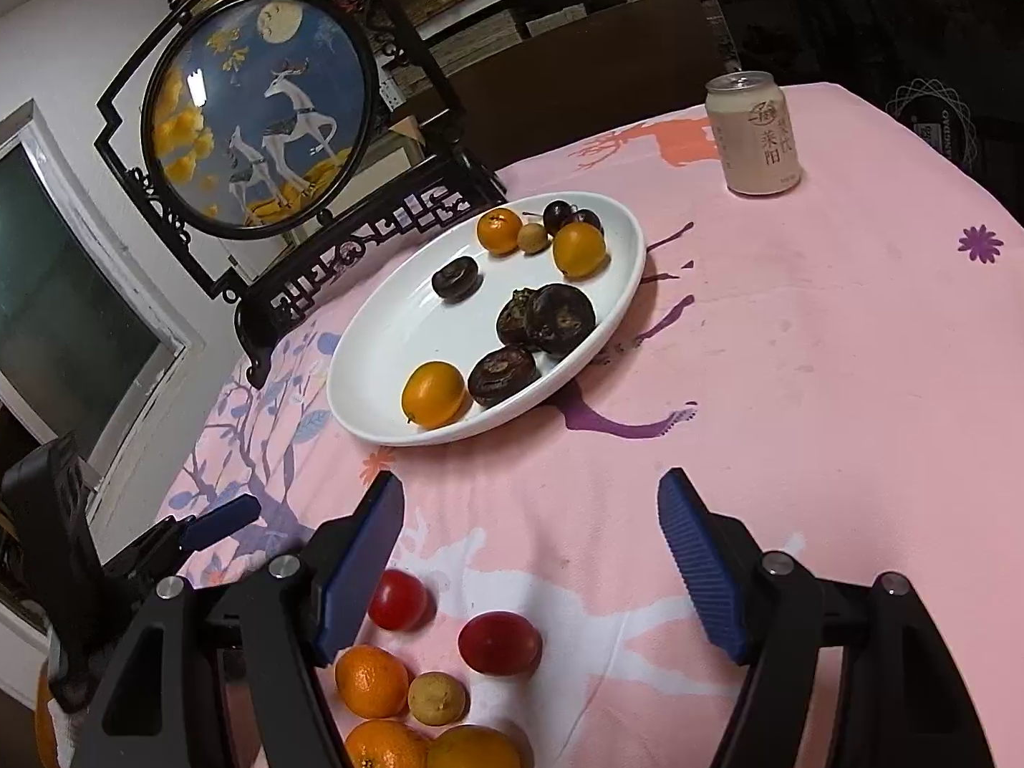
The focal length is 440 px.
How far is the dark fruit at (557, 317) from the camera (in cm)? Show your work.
Actual size ≈ 4.0 cm
Endpoints: (532, 343), (583, 292)
Size in the image = √((583 − 532)² + (343 − 292)²) = 72 px
Distance = focal length × actual size ÷ size in the image = 440 × 4.0 ÷ 72 = 24.4 cm
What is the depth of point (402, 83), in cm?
102.9
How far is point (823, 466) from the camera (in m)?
0.148
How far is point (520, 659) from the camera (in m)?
0.140
